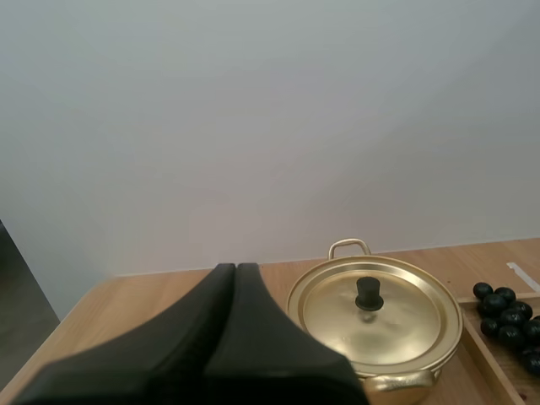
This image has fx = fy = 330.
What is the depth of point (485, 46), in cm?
41.6
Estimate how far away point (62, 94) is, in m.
0.452
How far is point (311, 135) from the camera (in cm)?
46.9
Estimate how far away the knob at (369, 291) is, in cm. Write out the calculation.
Actual size ≈ 3.3 cm
Edges: (369, 277), (369, 310)
Apparent size = 310 - 277 = 33 px
Distance = focal length · actual size / apparent size = 330 · 3.3 / 33 = 33.0 cm
